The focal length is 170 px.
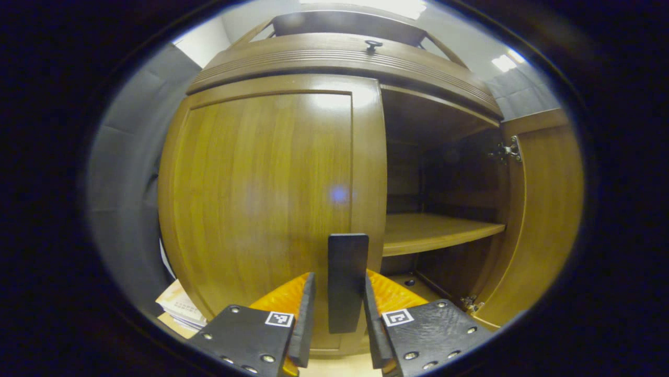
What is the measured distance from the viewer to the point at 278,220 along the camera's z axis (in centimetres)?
14.6

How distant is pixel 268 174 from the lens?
147 mm

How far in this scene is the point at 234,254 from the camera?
14.0 centimetres

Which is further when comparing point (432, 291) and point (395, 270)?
point (395, 270)

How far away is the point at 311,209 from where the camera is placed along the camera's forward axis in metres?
0.15

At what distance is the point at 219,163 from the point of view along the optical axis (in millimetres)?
142

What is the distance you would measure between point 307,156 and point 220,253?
14.9 centimetres

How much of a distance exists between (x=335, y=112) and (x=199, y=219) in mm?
196

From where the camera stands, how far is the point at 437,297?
1.037 feet

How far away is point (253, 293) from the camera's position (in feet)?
0.46

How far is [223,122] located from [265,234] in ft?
0.48

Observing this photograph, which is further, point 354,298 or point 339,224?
point 339,224

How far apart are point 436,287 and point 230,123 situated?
2.037ft

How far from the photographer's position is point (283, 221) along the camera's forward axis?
0.480 feet

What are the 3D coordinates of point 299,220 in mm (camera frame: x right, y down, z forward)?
(-31, 31, 147)

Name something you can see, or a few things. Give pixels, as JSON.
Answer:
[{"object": "shoe cabinet", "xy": [334, 57]}, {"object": "wooden shelf", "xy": [439, 230]}]

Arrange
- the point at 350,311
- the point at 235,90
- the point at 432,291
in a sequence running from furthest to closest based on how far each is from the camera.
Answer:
1. the point at 432,291
2. the point at 235,90
3. the point at 350,311

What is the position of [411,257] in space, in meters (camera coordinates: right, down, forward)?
(0.273, 0.267, 0.505)
